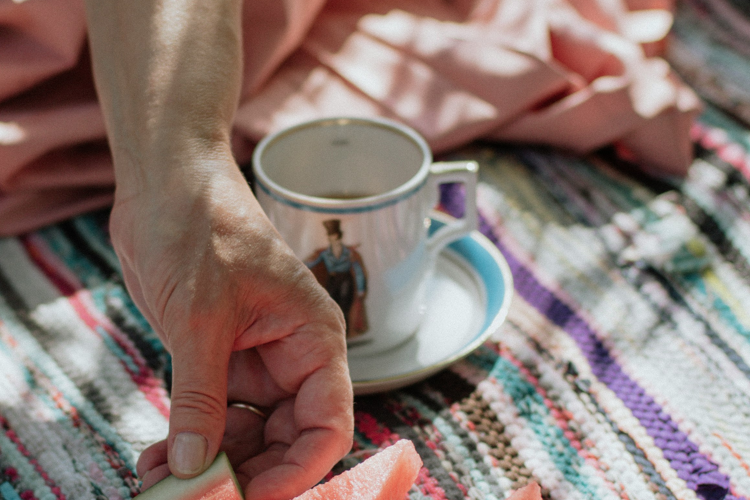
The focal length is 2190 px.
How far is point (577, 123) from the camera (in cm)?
121.5
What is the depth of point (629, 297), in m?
1.118
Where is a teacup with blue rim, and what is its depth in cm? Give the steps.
Location: (363, 217)
Opposite edges: (310, 122), (421, 320)
Apparent size = sqrt((421 - 310)^2 + (320 - 122)^2) = 227 px
Actual size ≈ 10.3 cm
Depth = focal length * actual size / apparent size = 2190 * 10.3 / 227 = 99.4 cm
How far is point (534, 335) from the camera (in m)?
1.079
